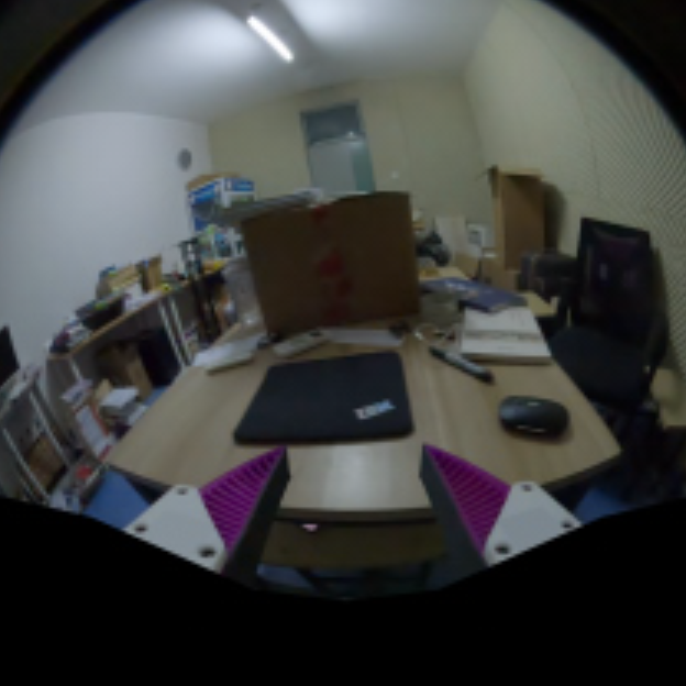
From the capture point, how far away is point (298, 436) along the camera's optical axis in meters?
0.371

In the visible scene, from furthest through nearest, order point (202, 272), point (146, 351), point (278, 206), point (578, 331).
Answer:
point (202, 272) → point (146, 351) → point (578, 331) → point (278, 206)

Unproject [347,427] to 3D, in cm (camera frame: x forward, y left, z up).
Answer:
(37.7, -0.6, -11.3)

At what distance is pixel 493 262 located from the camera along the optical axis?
2.175 metres

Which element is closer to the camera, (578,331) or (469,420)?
(469,420)

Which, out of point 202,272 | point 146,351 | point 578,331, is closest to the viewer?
point 578,331

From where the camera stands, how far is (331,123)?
3097 mm

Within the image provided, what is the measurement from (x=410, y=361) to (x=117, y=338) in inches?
101.55

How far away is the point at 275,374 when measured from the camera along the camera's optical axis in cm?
53.9

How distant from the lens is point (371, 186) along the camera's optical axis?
342.6cm

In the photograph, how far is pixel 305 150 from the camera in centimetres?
331.7

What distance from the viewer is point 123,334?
2.054 m

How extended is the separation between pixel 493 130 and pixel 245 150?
340.5 centimetres

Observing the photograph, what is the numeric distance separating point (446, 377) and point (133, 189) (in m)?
3.416

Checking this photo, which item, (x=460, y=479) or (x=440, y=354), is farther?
(x=440, y=354)

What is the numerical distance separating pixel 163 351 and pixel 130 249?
126.3 cm

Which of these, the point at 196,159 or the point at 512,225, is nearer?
the point at 512,225

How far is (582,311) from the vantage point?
0.994 m

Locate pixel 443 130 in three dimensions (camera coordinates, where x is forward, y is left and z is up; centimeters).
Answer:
(285.5, -132.3, 281.2)

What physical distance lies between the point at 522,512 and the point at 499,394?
0.352 m

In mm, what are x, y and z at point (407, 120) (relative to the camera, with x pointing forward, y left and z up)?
(2893, -843, 2948)

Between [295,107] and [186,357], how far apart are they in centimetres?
363.3

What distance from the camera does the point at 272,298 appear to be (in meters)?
0.703
